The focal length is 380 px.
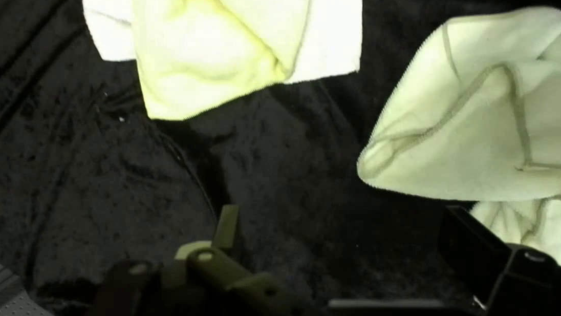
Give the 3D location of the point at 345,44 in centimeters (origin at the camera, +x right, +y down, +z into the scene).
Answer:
(5.8, -10.2, 34.5)

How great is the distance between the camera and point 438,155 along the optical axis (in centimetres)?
33.0

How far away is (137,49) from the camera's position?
0.35m

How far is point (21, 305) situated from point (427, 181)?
1.24m

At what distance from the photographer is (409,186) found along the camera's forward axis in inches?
13.46

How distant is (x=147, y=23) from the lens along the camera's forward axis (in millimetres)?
344

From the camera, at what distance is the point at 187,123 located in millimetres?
380

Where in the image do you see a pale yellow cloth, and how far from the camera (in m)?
(208, 47), 0.349 m

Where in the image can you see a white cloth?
(333, 37)

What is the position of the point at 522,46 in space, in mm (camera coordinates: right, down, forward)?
(197, -90, 313)

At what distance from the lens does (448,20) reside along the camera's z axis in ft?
1.09

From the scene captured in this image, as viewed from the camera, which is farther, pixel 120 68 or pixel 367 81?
pixel 120 68

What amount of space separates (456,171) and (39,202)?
43.7 cm

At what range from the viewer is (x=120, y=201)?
15.95 inches

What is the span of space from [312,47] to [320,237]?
185mm

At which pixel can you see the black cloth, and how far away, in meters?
(289, 175), 0.374 meters

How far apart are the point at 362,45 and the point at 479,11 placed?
0.10 m

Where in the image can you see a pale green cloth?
[479,119]

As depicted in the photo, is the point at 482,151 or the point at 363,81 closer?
the point at 482,151

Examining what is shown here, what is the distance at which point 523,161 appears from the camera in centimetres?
31.4

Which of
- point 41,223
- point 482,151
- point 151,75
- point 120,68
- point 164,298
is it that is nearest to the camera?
point 164,298
